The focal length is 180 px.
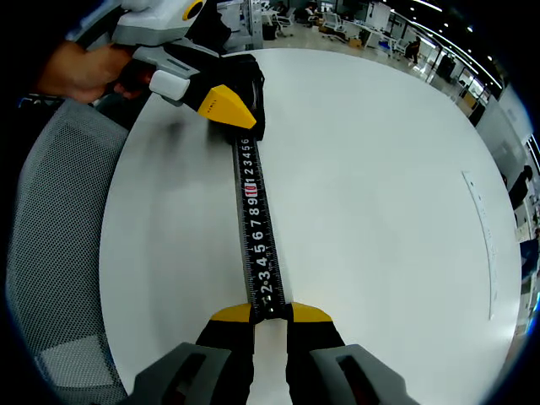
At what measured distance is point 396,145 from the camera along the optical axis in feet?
0.59

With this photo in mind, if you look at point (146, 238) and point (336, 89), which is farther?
point (336, 89)

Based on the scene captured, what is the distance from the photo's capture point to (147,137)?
0.636ft

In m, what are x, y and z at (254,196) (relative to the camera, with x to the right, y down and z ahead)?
(-0.013, -0.014, 0.134)

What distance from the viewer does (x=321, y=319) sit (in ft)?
0.26

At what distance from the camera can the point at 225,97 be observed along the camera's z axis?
11.7 cm

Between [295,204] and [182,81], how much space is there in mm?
145

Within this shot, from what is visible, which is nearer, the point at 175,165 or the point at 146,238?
the point at 146,238

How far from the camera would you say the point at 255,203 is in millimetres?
132

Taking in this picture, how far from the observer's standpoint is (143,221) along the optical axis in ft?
0.50

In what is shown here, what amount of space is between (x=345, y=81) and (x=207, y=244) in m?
0.33

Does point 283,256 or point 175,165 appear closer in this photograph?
point 283,256

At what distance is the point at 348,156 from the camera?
0.17 m

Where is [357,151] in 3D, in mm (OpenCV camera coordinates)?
(95, -70, 173)

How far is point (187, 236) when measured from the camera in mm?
146

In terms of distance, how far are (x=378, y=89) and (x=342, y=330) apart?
0.38m

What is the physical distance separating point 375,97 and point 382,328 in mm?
326
